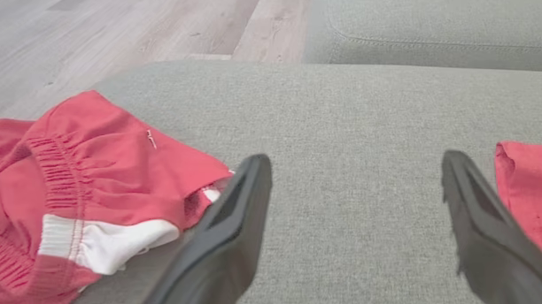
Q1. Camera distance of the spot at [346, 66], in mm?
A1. 466 mm

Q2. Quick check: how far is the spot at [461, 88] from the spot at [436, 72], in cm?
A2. 5.3 cm

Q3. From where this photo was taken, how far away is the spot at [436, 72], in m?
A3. 0.444 m

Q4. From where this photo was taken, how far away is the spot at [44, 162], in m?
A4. 0.262 m

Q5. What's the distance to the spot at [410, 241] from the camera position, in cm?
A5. 24.9 cm

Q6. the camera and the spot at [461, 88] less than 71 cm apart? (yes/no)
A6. Yes

